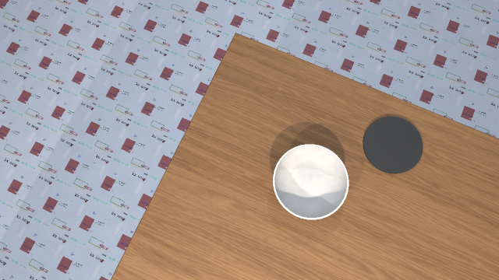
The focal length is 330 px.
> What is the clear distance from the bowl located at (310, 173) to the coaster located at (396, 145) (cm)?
5.8 centimetres
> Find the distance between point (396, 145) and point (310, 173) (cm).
16.2 centimetres
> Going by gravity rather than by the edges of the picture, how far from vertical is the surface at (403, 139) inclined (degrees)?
90 deg
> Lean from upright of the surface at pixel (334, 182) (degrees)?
54 deg
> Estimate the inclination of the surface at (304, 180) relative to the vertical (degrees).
90 deg
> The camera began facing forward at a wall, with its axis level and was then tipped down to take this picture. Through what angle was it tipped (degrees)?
79 deg
